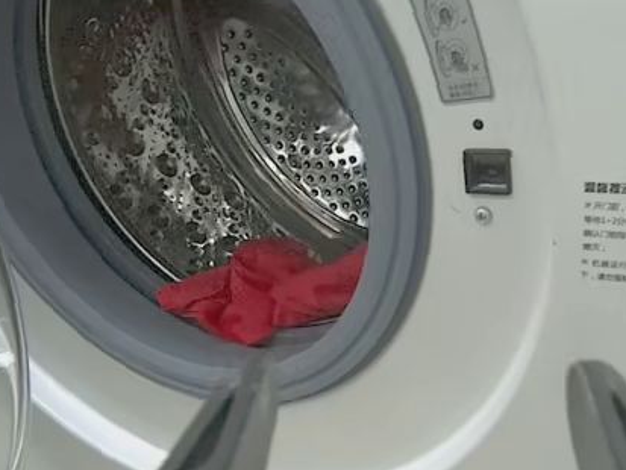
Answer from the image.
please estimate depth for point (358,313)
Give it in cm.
41.1 centimeters
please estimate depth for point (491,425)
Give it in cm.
37.7 centimeters
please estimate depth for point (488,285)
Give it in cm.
36.9 centimeters
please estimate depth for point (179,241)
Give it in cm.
76.4 centimeters
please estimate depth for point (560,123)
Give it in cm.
30.5 centimeters
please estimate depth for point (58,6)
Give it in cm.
56.6 centimeters
